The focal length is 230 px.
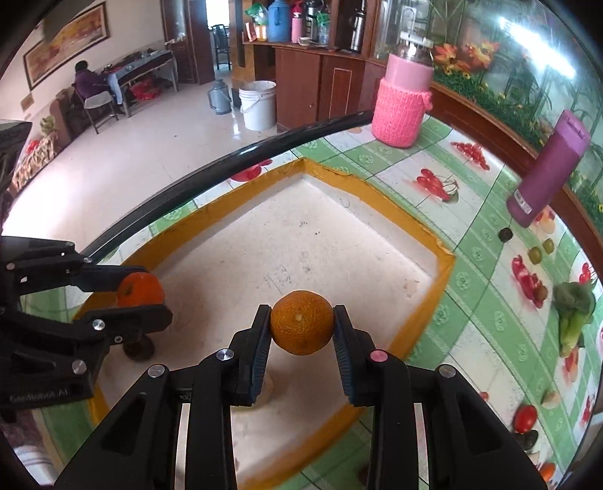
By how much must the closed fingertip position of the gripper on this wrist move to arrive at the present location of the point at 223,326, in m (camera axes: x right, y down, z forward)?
(-0.061, 0.023, 0.041)

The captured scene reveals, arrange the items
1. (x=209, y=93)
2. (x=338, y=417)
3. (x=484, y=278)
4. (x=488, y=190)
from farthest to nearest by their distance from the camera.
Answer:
(x=209, y=93)
(x=488, y=190)
(x=484, y=278)
(x=338, y=417)

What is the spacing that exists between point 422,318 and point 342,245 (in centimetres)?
10.1

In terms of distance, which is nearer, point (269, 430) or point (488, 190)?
point (269, 430)

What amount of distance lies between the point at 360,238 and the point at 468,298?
0.433 ft

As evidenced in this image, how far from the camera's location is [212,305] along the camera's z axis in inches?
7.04

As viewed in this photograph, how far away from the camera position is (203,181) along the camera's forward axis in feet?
0.831

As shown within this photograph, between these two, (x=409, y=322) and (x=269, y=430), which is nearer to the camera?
(x=269, y=430)

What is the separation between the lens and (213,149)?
1.556 meters

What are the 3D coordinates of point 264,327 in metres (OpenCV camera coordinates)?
(-0.016, 0.034, 0.099)

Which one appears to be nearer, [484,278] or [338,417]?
[338,417]

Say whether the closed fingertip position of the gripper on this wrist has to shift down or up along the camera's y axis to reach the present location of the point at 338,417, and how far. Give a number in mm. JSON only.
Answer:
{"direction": "down", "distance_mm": 66}

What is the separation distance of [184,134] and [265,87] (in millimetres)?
838

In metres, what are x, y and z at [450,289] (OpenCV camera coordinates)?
(0.149, 0.037, 0.192)

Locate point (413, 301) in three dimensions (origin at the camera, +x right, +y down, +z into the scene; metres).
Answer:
(0.101, 0.044, 0.184)

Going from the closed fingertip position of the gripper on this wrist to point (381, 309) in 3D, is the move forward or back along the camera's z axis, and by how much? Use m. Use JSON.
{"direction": "forward", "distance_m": 0.052}

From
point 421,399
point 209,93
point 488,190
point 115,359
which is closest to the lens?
point 421,399

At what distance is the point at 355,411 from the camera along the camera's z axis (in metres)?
0.103

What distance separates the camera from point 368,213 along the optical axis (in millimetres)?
214

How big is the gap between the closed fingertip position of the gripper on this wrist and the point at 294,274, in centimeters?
7.0

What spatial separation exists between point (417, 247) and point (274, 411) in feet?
0.584

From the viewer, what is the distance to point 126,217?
221 millimetres

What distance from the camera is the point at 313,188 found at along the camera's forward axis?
0.245 metres

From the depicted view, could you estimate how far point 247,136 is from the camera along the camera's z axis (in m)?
1.646

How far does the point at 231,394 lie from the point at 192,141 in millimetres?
2052

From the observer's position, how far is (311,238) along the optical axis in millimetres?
216

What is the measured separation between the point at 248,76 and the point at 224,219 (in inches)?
80.51
